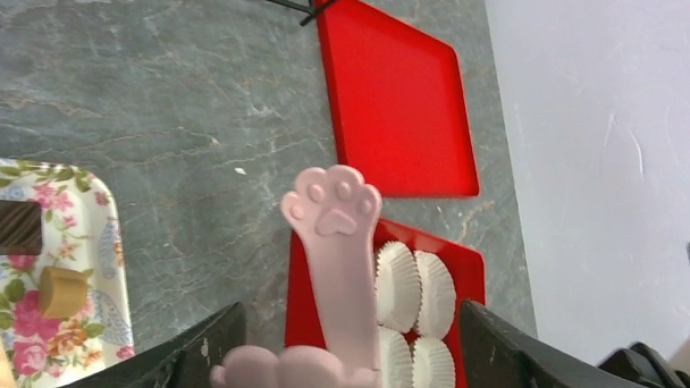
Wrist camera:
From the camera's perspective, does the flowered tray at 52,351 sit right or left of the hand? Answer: left
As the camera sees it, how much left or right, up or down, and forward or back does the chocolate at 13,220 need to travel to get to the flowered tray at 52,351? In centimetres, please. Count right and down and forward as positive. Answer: 0.8, 6.6, 1.6
